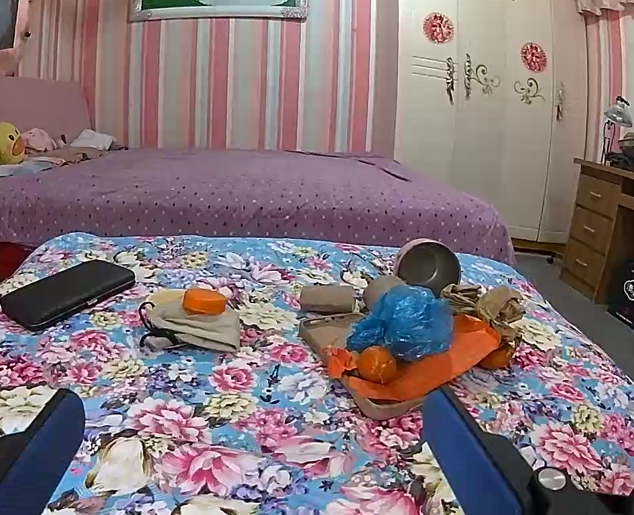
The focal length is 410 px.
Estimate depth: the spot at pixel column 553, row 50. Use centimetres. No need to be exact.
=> Somewhere near 239 centimetres.
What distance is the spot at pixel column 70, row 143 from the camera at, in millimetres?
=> Approximately 2411 millimetres.
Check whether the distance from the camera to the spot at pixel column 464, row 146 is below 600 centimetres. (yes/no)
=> Yes.
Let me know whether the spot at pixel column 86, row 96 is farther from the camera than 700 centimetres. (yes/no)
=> No.
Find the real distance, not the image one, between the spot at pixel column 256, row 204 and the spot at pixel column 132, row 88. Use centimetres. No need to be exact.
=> Looks like 233 centimetres.
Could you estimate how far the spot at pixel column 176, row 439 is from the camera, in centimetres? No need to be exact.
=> 23 centimetres from the camera.
